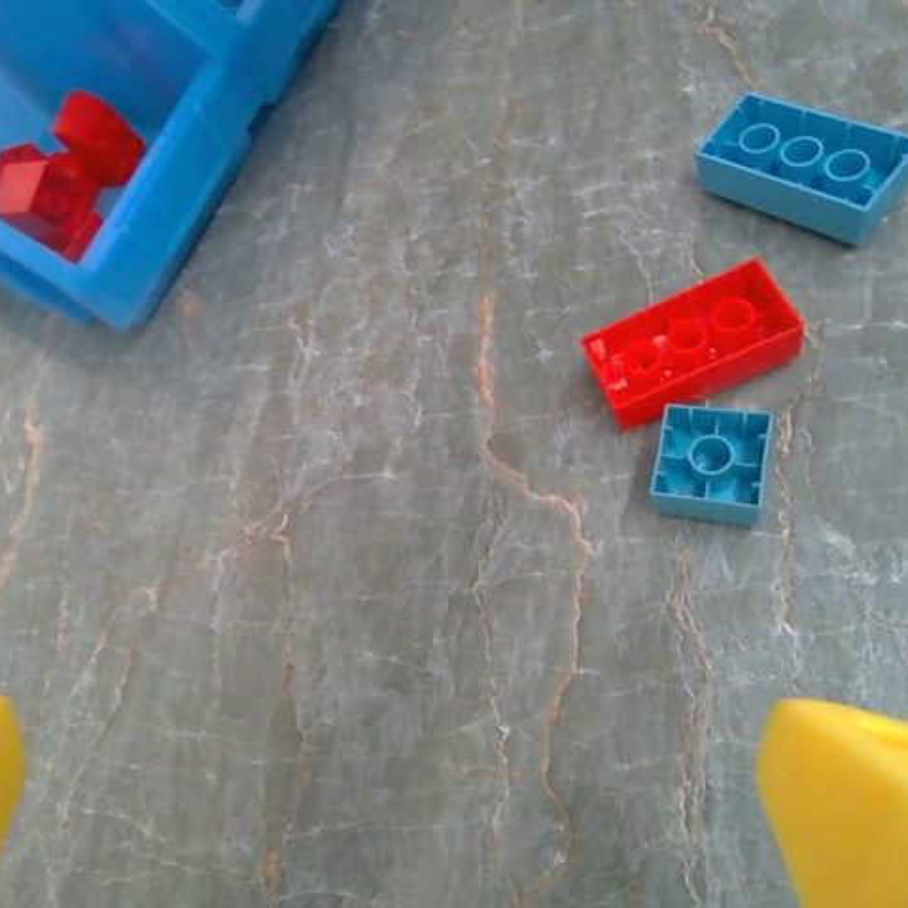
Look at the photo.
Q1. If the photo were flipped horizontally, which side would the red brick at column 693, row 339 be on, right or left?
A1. left

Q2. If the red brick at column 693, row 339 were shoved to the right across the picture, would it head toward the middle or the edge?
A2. the edge

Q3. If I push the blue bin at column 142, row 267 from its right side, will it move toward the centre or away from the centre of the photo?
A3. away from the centre

